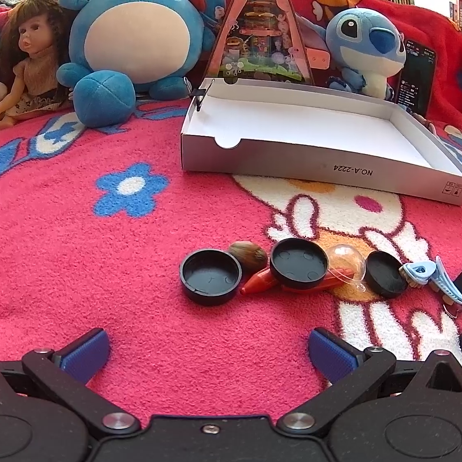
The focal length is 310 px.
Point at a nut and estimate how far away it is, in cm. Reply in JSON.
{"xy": [247, 256], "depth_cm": 17.6}
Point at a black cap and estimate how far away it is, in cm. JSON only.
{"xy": [210, 277], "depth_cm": 17.2}
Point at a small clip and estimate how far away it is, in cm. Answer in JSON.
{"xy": [199, 97], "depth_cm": 32.8}
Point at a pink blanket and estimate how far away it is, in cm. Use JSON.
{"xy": [48, 266], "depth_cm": 18.3}
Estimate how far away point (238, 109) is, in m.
0.375
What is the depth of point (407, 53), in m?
0.410
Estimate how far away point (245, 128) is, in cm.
32.8
